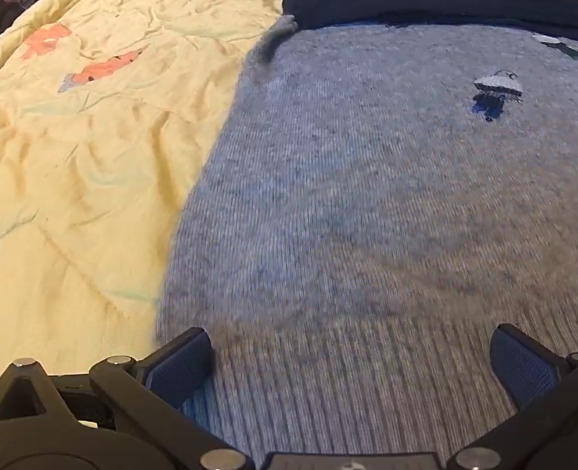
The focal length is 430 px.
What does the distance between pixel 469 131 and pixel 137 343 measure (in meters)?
0.199

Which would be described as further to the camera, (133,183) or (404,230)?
(133,183)

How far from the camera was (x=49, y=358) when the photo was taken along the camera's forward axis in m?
0.154

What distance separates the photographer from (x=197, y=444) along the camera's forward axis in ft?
0.225

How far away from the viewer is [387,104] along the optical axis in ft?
0.822

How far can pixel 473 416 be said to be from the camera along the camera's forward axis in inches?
4.66

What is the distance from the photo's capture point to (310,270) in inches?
6.48

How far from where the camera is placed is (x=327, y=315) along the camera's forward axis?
15.2 cm

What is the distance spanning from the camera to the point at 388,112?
0.797ft

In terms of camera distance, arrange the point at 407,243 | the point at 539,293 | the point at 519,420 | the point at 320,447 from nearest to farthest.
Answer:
the point at 519,420
the point at 320,447
the point at 539,293
the point at 407,243

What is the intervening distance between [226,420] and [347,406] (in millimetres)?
39

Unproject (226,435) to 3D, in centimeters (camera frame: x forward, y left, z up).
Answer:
(12.6, 2.1, -6.3)

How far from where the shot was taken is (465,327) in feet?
0.460

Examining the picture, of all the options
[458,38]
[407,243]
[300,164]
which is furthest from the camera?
[458,38]

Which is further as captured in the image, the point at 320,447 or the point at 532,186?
the point at 532,186

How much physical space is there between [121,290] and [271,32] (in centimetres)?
25.7

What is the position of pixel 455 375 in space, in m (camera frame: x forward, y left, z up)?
(0.129, -0.053, -0.046)

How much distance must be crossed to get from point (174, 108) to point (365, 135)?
0.137 m

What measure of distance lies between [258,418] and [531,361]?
84 millimetres

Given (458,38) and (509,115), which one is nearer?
(509,115)

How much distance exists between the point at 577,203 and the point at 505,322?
0.084 m

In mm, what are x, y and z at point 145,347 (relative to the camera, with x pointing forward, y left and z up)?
(155, 55, -42)

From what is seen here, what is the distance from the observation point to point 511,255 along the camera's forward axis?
159 mm
